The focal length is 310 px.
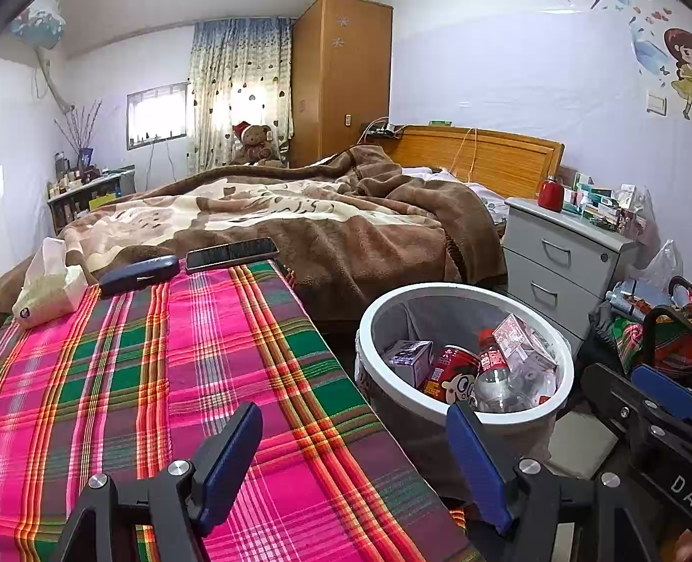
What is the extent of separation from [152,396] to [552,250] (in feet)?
3.052

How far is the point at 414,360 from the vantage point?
0.329 m

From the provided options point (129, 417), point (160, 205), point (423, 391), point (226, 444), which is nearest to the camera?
point (226, 444)

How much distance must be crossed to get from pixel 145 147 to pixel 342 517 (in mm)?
2911

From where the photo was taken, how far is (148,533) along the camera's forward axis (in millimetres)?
111

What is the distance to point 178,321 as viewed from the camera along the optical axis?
32.2 cm

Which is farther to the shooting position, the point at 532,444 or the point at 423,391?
the point at 423,391

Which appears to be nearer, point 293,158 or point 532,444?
point 532,444

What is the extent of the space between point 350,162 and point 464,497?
1699mm

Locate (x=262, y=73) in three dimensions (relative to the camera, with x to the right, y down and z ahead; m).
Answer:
(-0.736, -1.860, 2.182)

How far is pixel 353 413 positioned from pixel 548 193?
0.854 metres

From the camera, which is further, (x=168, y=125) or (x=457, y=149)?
(x=168, y=125)

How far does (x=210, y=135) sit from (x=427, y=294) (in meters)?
2.571

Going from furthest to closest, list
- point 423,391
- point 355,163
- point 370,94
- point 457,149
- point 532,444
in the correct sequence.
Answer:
1. point 370,94
2. point 355,163
3. point 457,149
4. point 423,391
5. point 532,444

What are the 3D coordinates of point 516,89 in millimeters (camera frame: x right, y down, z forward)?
(789, -958, 1094)

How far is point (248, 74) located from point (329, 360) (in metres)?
2.806

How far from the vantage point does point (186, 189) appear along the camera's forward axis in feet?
4.720

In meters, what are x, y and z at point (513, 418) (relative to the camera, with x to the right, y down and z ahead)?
(0.130, 0.102, 0.194)

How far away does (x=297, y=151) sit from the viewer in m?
2.431

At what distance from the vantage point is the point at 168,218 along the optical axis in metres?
0.973

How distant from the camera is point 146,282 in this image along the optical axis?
40.5 cm

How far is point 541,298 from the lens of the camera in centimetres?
78.5

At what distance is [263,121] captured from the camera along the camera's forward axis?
2381mm
